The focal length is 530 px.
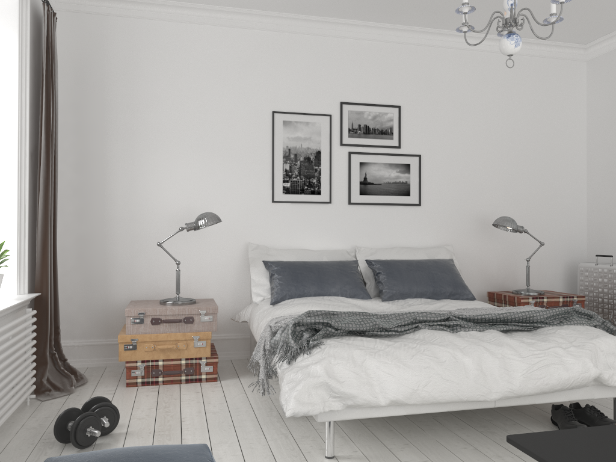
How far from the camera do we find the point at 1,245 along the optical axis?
3.28 meters

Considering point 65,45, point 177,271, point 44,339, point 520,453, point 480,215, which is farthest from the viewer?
point 480,215

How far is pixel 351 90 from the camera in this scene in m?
4.92

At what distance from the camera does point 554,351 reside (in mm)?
2759

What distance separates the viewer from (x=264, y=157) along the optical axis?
4718mm

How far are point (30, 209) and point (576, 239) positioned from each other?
5.02 m

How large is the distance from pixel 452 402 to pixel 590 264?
3255 millimetres

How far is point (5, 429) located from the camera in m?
2.93

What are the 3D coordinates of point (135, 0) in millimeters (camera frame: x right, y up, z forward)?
(-1421, 1897, 4398)

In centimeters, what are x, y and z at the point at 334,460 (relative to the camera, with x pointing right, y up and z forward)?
(13, -109, 254)

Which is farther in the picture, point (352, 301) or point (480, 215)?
point (480, 215)

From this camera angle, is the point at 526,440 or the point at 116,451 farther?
the point at 526,440

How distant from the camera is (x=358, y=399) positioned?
95.2 inches

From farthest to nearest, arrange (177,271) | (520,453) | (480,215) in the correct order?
(480,215) > (177,271) > (520,453)

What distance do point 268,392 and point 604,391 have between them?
186 centimetres

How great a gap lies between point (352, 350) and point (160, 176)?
262 centimetres

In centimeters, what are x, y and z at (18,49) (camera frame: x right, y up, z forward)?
(-189, 119, 350)

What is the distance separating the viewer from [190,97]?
4.57 meters

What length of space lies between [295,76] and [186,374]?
2.71 meters

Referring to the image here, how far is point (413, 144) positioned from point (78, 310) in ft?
10.8

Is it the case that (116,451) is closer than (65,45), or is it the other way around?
(116,451)

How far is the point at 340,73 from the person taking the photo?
4.89 meters

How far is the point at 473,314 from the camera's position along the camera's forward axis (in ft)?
11.2
